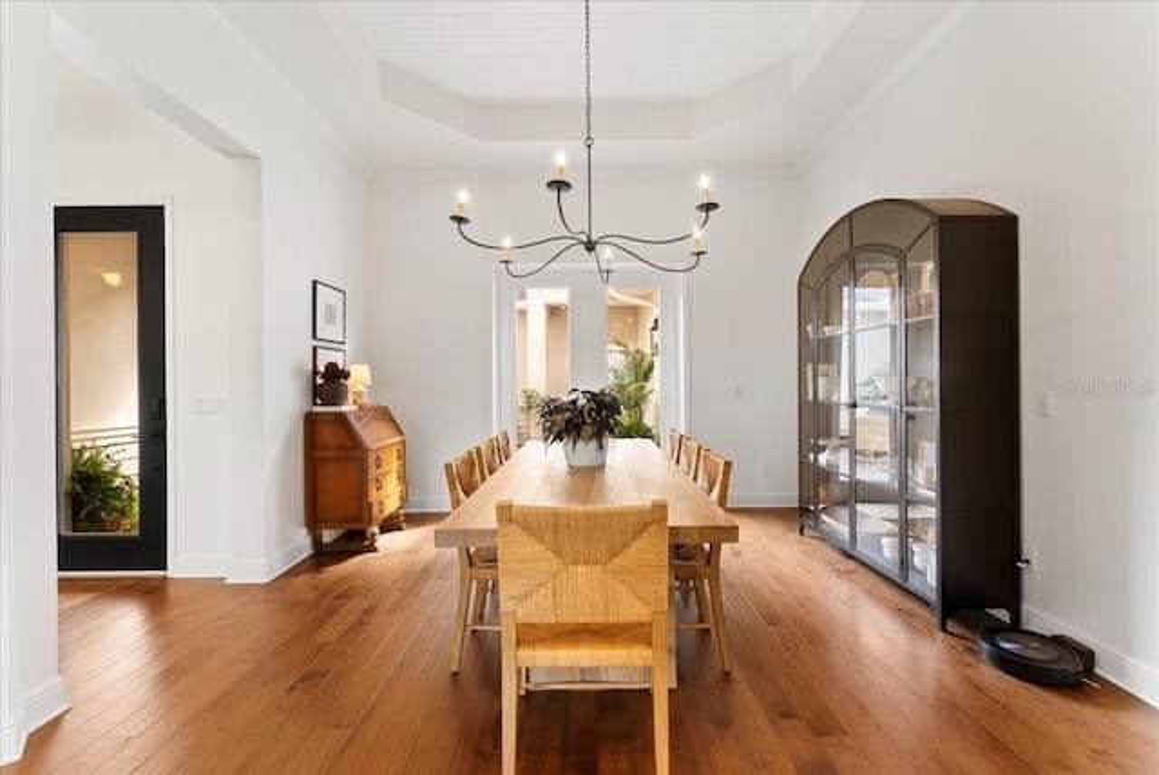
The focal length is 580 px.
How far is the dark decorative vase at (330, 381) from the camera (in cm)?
399.4
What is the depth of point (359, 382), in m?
4.36
